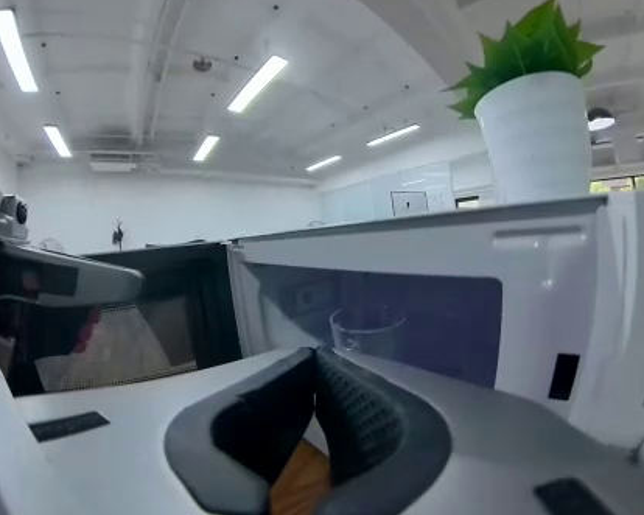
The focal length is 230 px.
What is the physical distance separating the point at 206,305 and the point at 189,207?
246.00 inches

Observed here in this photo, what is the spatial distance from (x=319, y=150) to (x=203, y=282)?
732.9 centimetres

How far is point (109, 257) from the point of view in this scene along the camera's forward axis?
0.215 m

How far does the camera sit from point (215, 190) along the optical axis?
5.820m

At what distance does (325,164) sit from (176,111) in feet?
14.433

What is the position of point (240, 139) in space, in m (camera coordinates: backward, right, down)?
(-5.526, -2.154, -3.085)

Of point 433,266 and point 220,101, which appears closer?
point 433,266

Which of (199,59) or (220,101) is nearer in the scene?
(199,59)

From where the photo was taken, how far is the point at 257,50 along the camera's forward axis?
266.3cm

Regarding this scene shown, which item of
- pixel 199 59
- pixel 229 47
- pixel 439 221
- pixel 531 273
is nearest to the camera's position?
pixel 531 273

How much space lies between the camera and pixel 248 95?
259.7 centimetres

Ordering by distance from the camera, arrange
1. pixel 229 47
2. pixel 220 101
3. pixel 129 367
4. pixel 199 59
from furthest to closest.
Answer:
pixel 220 101 → pixel 229 47 → pixel 199 59 → pixel 129 367

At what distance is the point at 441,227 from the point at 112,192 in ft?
22.195

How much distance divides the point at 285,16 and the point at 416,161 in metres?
4.685

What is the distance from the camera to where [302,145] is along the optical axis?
6570mm

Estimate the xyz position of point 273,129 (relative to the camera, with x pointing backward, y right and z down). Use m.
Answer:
(-5.346, -1.234, -3.202)

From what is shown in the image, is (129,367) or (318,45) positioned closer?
(129,367)

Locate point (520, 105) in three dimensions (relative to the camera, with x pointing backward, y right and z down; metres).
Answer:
(-0.130, 0.157, -0.114)

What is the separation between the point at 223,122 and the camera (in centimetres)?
453.2

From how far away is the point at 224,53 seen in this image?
101.10 inches

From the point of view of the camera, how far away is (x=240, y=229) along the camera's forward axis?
6.236m

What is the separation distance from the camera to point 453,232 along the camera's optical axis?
100mm

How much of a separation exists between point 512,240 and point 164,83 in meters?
4.510
